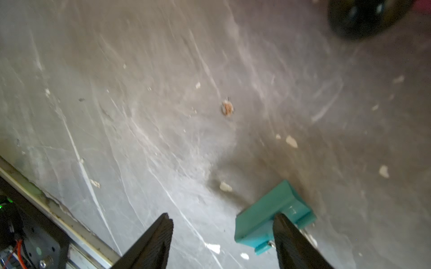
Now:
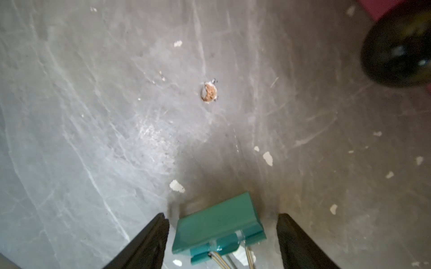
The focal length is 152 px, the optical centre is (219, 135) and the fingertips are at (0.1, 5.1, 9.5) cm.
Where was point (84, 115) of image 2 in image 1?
[157, 153]
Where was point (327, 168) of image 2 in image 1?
[355, 132]
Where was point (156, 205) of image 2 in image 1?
[214, 206]
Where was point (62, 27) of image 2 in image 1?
[137, 105]
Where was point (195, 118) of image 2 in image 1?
[223, 130]
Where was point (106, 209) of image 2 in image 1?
[182, 217]
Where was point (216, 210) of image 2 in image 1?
[262, 199]
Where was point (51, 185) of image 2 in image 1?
[148, 207]
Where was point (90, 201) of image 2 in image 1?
[172, 213]
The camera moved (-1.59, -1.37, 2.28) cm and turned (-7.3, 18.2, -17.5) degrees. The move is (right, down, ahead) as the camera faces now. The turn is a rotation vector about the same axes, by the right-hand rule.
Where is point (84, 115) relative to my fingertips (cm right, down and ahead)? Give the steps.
Match in image 1: (157, 153)
Lens distortion: small, but non-square pixels can throw off triangulation
Depth by eye ≈ 9.1 cm
Right of the camera = (x − centre x) × depth / focal length = (84 − 219) × 9.1 / 152 = -8.1 cm
Down from the camera = (y − centre y) × depth / focal length = (115 − 135) × 9.1 / 152 = -1.2 cm
Offset = (right, down, depth) − fingertips = (-8.1, -1.2, 9.1) − (0.1, 5.1, 9.5) = (-8.2, -6.3, -0.4) cm
If I closed now, would that point be between the fingertips? no
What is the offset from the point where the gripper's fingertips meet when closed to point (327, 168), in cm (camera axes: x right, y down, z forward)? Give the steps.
Match in image 1: (355, 132)
Lens distortion: small
Corrected for the turn = (355, 132) rotated by (7.3, -18.2, 17.5) degrees = (284, 142)
Shift in x = 284 − 327 = -43 px
Pixels from centre = 284 − 219 = 65 px
Depth = (focal length × move right − pixels from centre × move ahead) / shift = (152 × (-1.59) − 65 × 2.28) / (-43) = (-241.68 − 148.2) / (-43) = -389.88 / (-43) = 9.1 cm
Right of the camera = (x − centre x) × depth / focal length = (327 − 219) × 9.1 / 152 = 6.5 cm
Down from the camera = (y − centre y) × depth / focal length = (168 − 135) × 9.1 / 152 = 2.0 cm
Offset = (right, down, depth) − fingertips = (6.5, 2.0, 9.1) − (0.1, 5.1, 9.5) = (6.4, -3.1, -0.4) cm
If I closed now, would that point be between the fingertips? no
